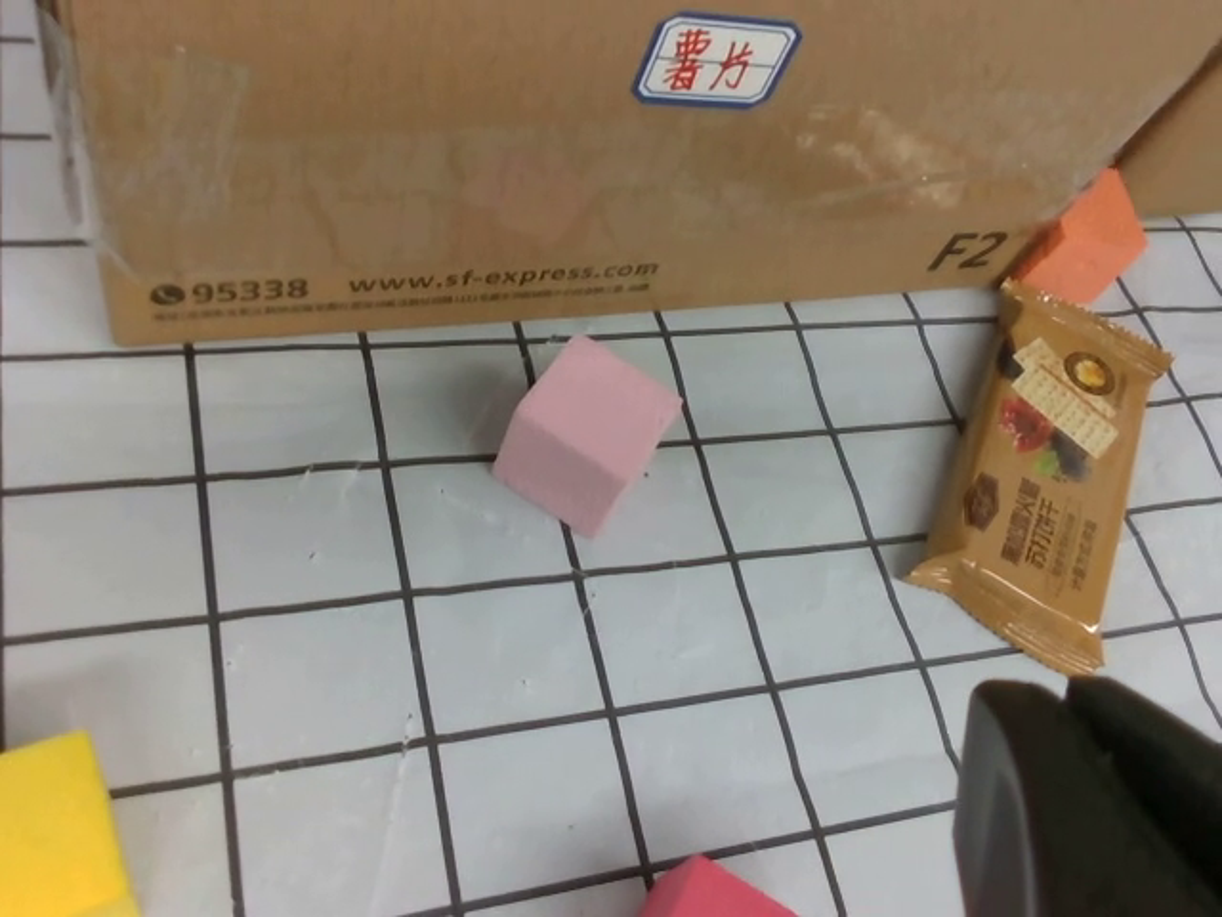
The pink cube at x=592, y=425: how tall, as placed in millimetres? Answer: 37 millimeters
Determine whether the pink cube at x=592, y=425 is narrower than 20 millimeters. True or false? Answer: false
